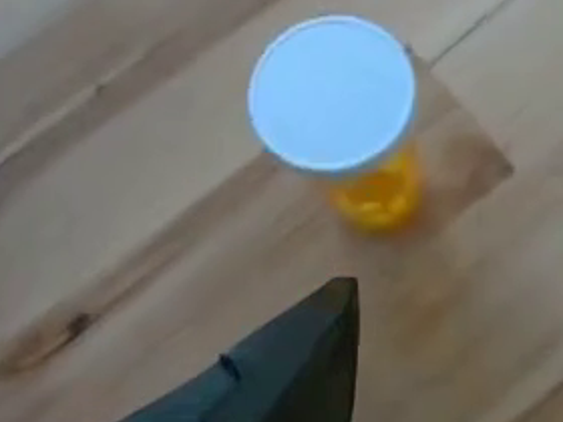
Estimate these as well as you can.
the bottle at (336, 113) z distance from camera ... 9.9 cm
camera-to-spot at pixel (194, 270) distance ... 16.7 cm
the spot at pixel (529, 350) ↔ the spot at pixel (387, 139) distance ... 7.4 cm
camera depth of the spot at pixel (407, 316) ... 15.0 cm
